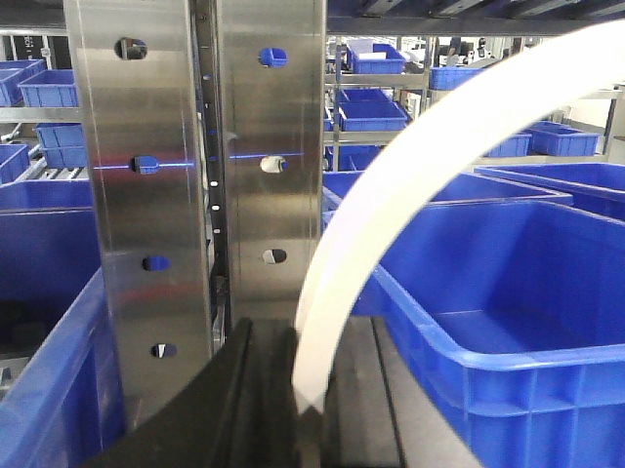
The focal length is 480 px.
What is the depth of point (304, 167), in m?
0.233
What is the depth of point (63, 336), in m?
0.240
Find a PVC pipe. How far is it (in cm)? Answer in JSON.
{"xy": [361, 225], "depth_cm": 9.2}
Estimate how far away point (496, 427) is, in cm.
25.7
